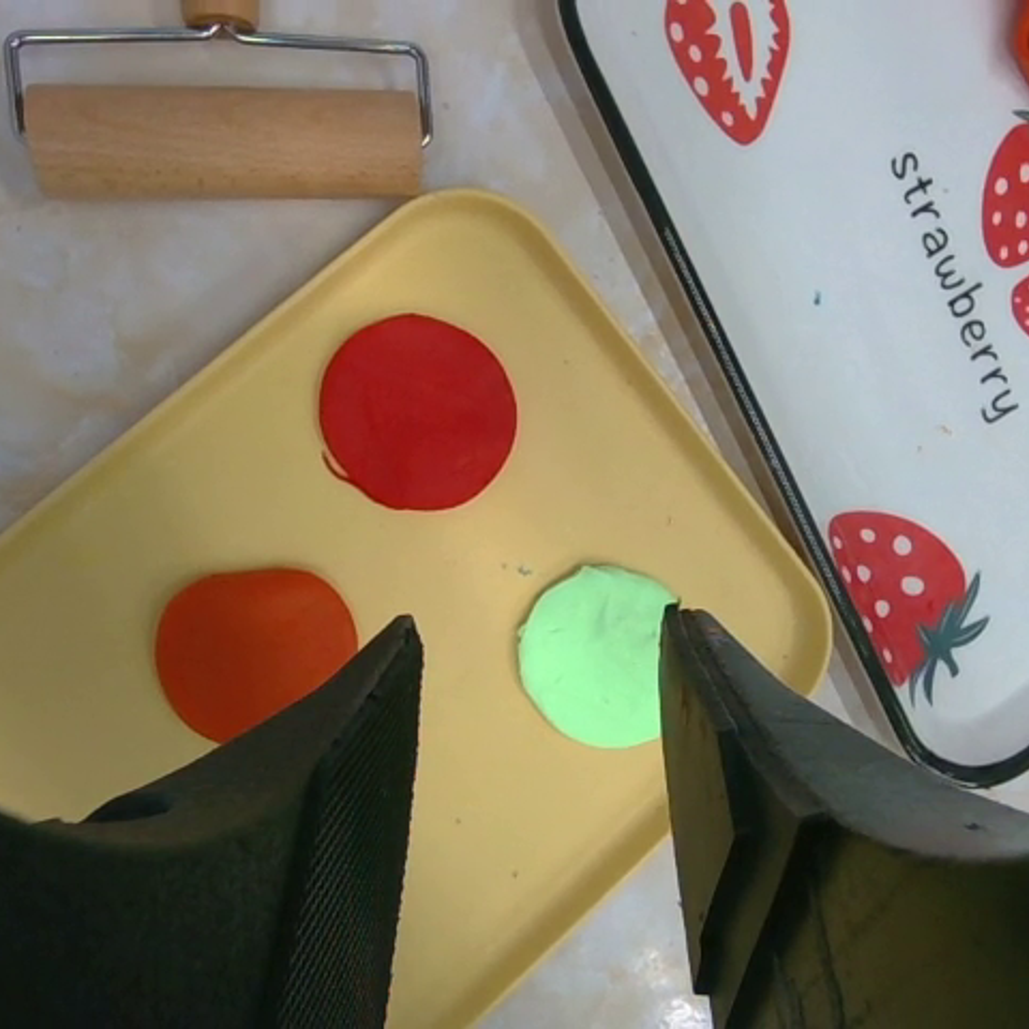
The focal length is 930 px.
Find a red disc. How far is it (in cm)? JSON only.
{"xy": [414, 406], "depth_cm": 29.6}
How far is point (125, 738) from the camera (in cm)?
28.8
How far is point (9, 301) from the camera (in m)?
0.27
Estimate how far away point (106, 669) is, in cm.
28.4
